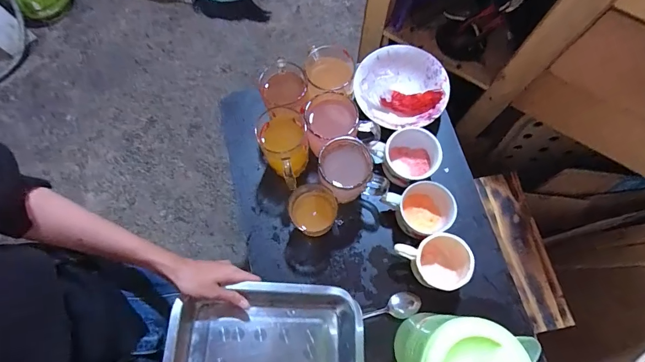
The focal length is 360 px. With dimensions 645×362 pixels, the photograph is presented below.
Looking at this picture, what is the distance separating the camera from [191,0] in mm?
1512

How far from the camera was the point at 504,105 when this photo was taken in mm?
715

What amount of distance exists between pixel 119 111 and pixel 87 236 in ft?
3.885

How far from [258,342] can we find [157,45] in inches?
55.20

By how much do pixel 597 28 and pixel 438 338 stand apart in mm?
468

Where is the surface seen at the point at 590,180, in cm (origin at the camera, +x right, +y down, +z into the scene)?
(56.3, -0.1, 75.2)

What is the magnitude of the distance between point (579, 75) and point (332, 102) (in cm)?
39.4

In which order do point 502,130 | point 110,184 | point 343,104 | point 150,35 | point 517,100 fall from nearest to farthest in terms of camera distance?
point 343,104 → point 517,100 → point 502,130 → point 110,184 → point 150,35

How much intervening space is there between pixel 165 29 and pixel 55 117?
1.807ft

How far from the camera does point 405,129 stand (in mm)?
567

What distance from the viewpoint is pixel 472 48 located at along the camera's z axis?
712 millimetres

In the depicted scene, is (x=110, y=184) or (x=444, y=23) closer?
(x=444, y=23)

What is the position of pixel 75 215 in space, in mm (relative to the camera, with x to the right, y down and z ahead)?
(-273, 38, 394)

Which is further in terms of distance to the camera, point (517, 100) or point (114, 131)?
point (114, 131)

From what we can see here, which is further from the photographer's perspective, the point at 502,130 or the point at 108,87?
the point at 108,87

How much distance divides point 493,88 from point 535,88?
0.070m

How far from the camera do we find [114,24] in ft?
4.932

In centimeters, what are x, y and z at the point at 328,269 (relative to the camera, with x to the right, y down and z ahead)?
(1.0, 14.1, 56.7)

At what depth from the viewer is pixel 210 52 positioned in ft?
4.808

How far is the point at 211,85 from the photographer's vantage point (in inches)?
56.51

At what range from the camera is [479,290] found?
55.9 cm

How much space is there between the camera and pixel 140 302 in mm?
471

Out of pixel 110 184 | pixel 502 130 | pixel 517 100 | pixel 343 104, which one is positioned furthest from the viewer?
pixel 110 184
